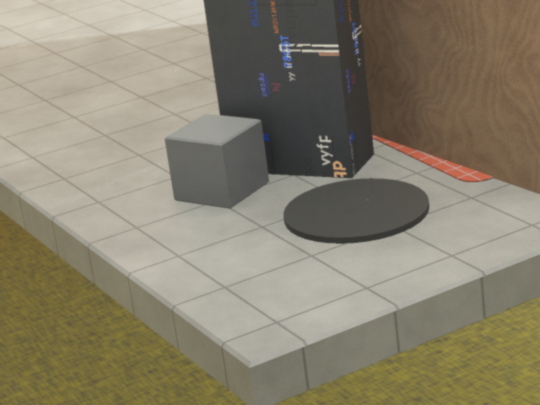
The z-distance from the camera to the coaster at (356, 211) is 921 millimetres.
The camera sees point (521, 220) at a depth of 889 millimetres.
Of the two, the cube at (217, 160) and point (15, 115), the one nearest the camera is the cube at (217, 160).
